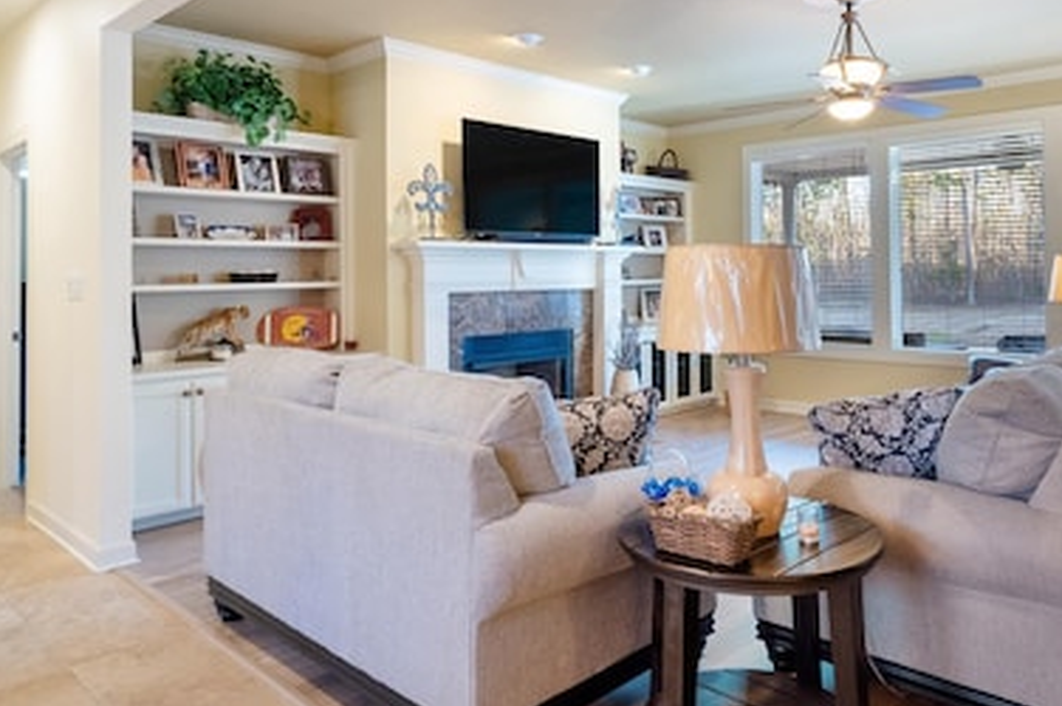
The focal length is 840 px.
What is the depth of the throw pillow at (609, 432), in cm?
242.4
